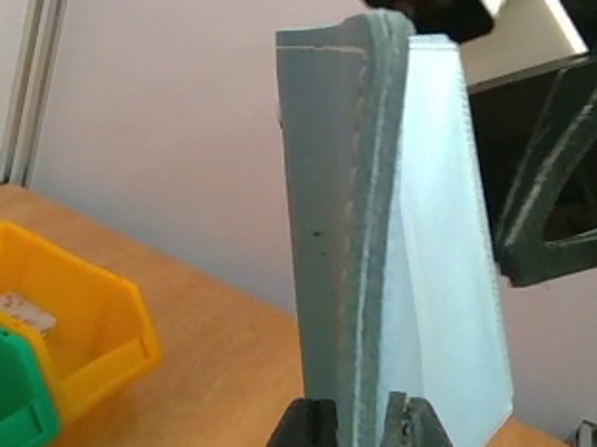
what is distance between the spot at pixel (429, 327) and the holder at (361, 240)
2.8in

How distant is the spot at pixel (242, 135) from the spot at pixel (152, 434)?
13.8in

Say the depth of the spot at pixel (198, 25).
32.2in

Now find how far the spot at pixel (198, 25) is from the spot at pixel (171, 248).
10.2in

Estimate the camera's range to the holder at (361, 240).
3.6in

